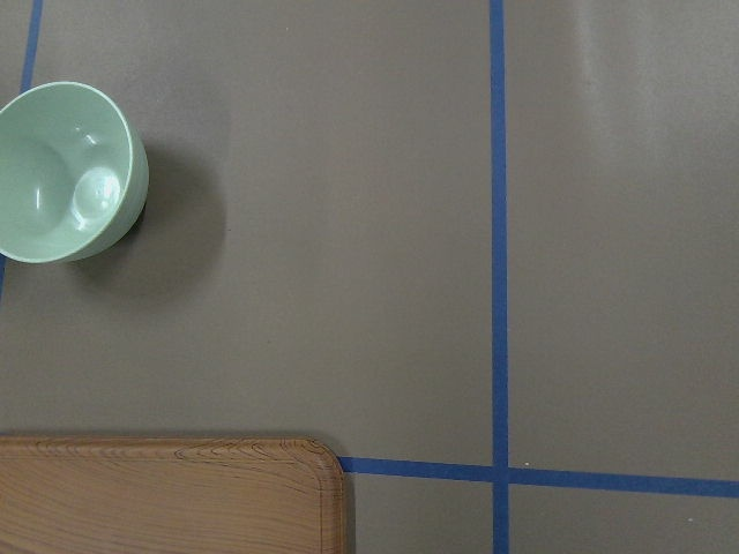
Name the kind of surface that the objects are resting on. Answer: A grey-brown surface marked with blue lines
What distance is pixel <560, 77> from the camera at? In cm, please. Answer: roughly 38.0 centimetres
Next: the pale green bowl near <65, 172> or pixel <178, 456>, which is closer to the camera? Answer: pixel <178, 456>
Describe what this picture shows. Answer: A pale green bowl sits at the upper left of a grey-brown surface crossed by blue lines, with part of a brown wood-grain tray or board at the lower left.
